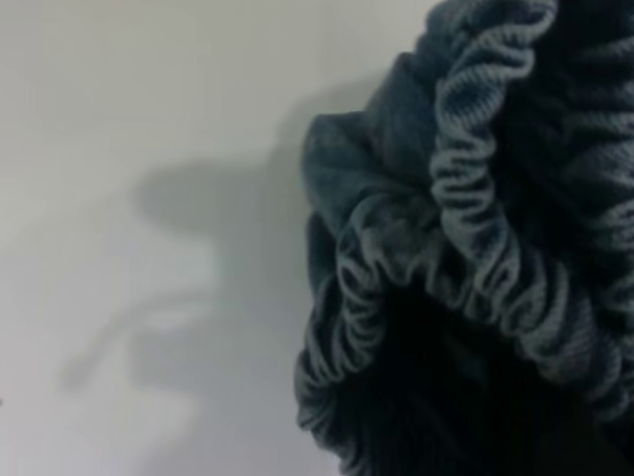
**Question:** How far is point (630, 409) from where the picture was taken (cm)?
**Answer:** It's 10.1cm away.

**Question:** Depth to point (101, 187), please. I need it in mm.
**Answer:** Approximately 280mm.

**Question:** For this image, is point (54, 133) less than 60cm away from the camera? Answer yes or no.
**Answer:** yes

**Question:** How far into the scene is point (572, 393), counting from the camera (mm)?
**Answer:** 106mm or so.

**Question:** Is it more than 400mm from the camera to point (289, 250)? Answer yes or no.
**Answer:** no

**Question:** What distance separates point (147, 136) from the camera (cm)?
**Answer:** 28.5cm.

